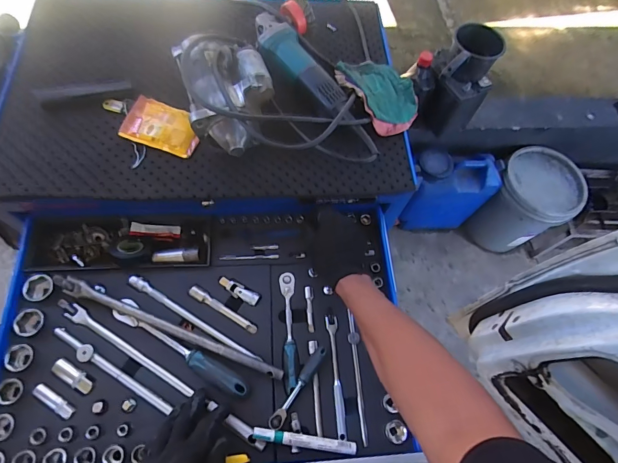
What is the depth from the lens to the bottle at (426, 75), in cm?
114.1
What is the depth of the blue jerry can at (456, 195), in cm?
146.0
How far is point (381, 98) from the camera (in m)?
0.643
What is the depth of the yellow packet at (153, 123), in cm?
62.8
